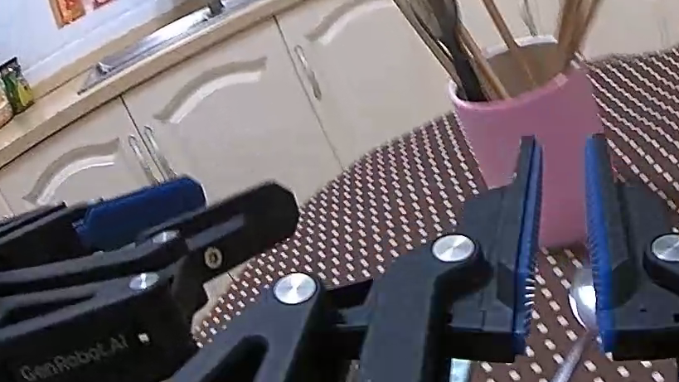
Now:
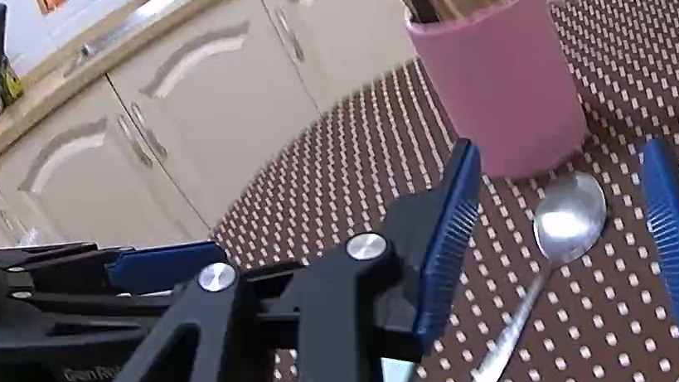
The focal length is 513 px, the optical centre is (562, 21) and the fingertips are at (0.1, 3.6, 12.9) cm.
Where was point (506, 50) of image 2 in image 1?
[548, 120]
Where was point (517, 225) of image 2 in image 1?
[554, 294]
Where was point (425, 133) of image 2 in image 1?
[456, 188]
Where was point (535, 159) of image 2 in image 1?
[569, 229]
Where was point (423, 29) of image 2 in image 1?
[470, 105]
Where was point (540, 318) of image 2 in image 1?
out of view
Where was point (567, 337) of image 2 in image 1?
out of view
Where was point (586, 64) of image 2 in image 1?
[619, 133]
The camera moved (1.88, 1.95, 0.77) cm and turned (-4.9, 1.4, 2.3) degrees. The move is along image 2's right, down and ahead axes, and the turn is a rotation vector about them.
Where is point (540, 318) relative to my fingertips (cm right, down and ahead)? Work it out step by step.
Same point in image 1: out of view, so can't triangulate
Depth ≈ 20.2 cm
Right of the camera ≈ -1.0 cm
Down from the camera ≈ 13.4 cm
Offset = (right, down, depth) - fingertips = (-1.0, 13.4, 20.2) - (0.1, 3.6, 12.9) = (-1.1, 9.8, 7.3) cm
Would the fingertips close on that exact spot? no
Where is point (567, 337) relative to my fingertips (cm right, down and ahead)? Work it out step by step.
Same point in image 1: out of view, so can't triangulate
Depth ≈ 18.9 cm
Right of the camera ≈ 0.2 cm
Down from the camera ≈ 13.6 cm
Offset = (right, down, depth) - fingertips = (0.2, 13.6, 18.9) - (0.1, 3.6, 12.9) = (0.1, 10.0, 6.0) cm
Would the fingertips close on that exact spot? no
